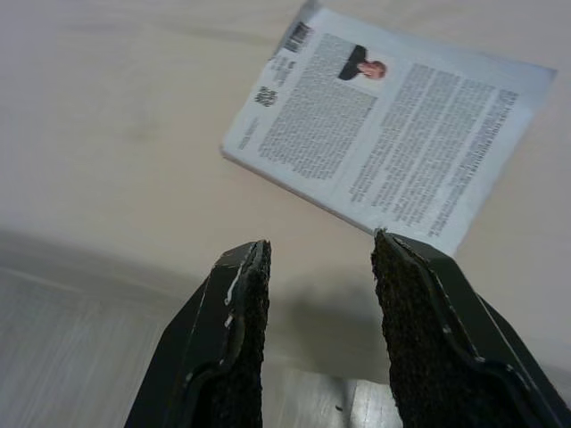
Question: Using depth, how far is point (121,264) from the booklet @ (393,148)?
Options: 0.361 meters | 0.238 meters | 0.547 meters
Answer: 0.238 meters

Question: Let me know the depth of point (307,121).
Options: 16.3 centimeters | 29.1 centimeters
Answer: 29.1 centimeters

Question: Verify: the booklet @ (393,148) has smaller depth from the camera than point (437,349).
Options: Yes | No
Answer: No

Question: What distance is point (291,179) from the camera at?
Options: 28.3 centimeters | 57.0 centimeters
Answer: 28.3 centimeters

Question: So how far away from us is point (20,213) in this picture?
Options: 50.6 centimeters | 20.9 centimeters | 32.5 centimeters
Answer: 32.5 centimeters

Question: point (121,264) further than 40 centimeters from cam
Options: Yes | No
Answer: No

